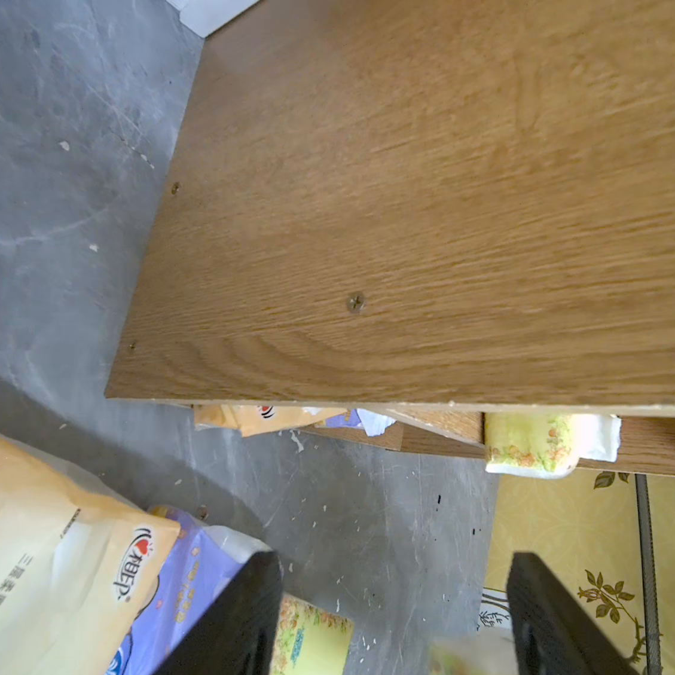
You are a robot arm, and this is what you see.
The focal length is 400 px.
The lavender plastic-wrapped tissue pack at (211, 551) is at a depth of 219 mm.
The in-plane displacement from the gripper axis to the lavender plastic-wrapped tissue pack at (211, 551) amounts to 96 mm to the left and 104 mm down.
